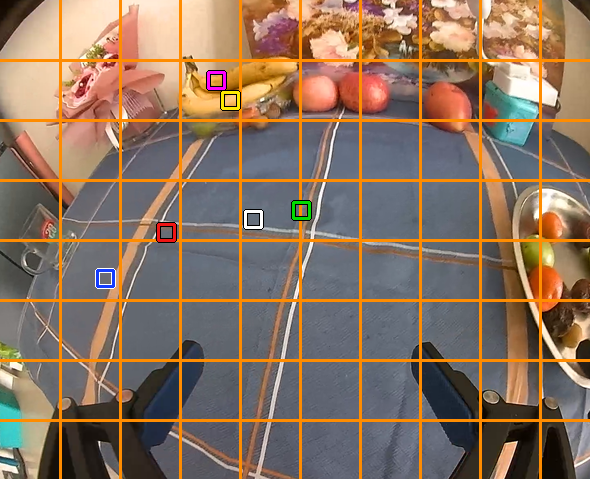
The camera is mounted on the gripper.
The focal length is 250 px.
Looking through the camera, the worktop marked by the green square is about 253 millimeters away.
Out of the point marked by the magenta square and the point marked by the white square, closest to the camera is the point marked by the white square.
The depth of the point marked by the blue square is 265 millimeters.
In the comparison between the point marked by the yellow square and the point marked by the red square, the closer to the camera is the point marked by the red square.
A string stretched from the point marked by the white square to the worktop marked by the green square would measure 51 millimeters.
